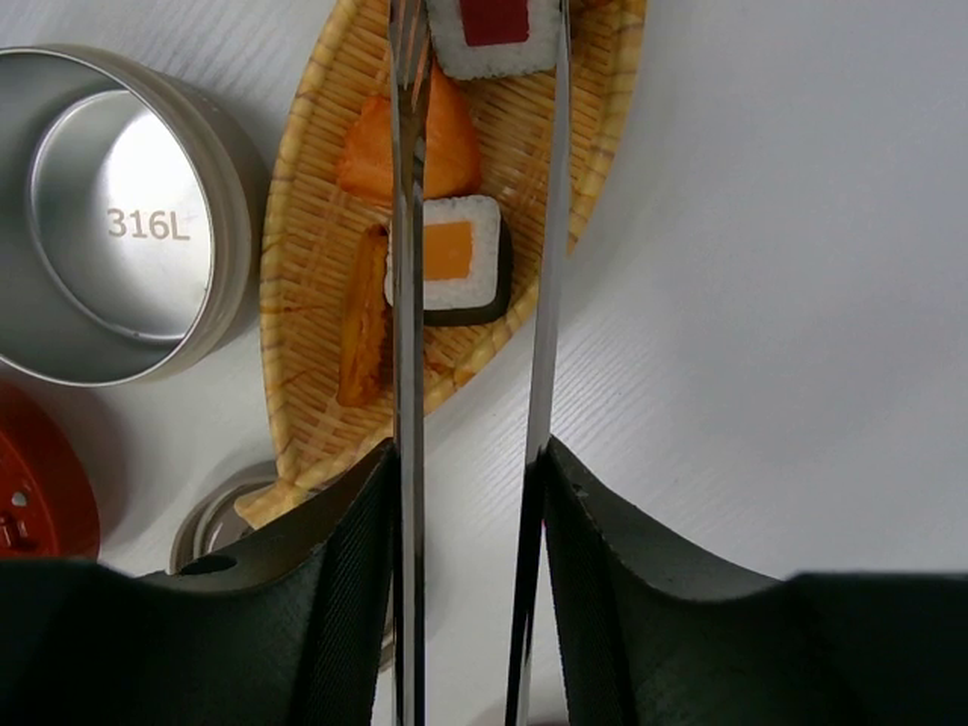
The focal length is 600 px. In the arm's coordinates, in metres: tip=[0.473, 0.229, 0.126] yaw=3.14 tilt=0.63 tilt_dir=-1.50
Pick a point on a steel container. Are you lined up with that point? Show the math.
Steel container: pixel (229, 227)
Where the gripper would land, going straight down: (481, 376)
Offset right in the picture ≈ -0.083 m
Offset up in the picture ≈ 0.053 m
Picture right, in the arm's axes = (cos(yaw), sin(yaw)) = (cos(3.14), sin(3.14)) = (-1.000, 0.002)
Picture up, in the arm's axes = (-sin(yaw), cos(yaw)) = (-0.002, -1.000)
Move = offset right × picture right + offset up × picture up = -0.083 × (-1.000, 0.002) + 0.053 × (-0.002, -1.000) = (0.083, -0.053) m
Target = tip + move = (0.473, 0.229) + (0.083, -0.053) = (0.556, 0.176) m
Length of the move = √(0.083² + (-0.053)²) = 0.098 m
Lined up (within 0.02 m)? 0.098 ≥ 0.02, so no
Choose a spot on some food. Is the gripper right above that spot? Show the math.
Food: pixel (449, 257)
Where the gripper would land, going straight down: (481, 376)
Offset right in the picture ≈ -0.011 m
Offset up in the picture ≈ 0.043 m
Picture right, in the arm's axes = (cos(yaw), sin(yaw)) = (cos(3.14), sin(3.14)) = (-1.000, 0.002)
Picture up, in the arm's axes = (-sin(yaw), cos(yaw)) = (-0.002, -1.000)
Move = offset right × picture right + offset up × picture up = -0.011 × (-1.000, 0.002) + 0.043 × (-0.002, -1.000) = (0.011, -0.043) m
Target = tip + move = (0.473, 0.229) + (0.011, -0.043) = (0.484, 0.186) m
Length of the move = √(0.011² + (-0.043)²) = 0.044 m
Lined up (within 0.02 m)? 0.044 ≥ 0.02, so no
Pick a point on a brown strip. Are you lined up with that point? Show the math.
Brown strip: pixel (365, 318)
Where the gripper would land, going straight down: (481, 376)
Offset right in the picture ≈ -0.042 m
Offset up in the picture ≈ 0.021 m
Picture right, in the arm's axes = (cos(yaw), sin(yaw)) = (cos(3.14), sin(3.14)) = (-1.000, 0.002)
Picture up, in the arm's axes = (-sin(yaw), cos(yaw)) = (-0.002, -1.000)
Move = offset right × picture right + offset up × picture up = -0.042 × (-1.000, 0.002) + 0.021 × (-0.002, -1.000) = (0.042, -0.021) m
Target = tip + move = (0.473, 0.229) + (0.042, -0.021) = (0.515, 0.208) m
Length of the move = √(0.042² + (-0.021)²) = 0.047 m
Lined up (within 0.02 m)? 0.047 ≥ 0.02, so no
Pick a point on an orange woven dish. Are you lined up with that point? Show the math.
Orange woven dish: pixel (304, 244)
Where the gripper would land, going straight down: (481, 376)
Offset right in the picture ≈ -0.066 m
Offset up in the picture ≈ 0.047 m
Picture right, in the arm's axes = (cos(yaw), sin(yaw)) = (cos(3.14), sin(3.14)) = (-1.000, 0.002)
Picture up, in the arm's axes = (-sin(yaw), cos(yaw)) = (-0.002, -1.000)
Move = offset right × picture right + offset up × picture up = -0.066 × (-1.000, 0.002) + 0.047 × (-0.002, -1.000) = (0.066, -0.047) m
Target = tip + move = (0.473, 0.229) + (0.066, -0.047) = (0.539, 0.182) m
Length of the move = √(0.066² + (-0.047)²) = 0.081 m
Lined up (within 0.02 m)? 0.081 ≥ 0.02, so no
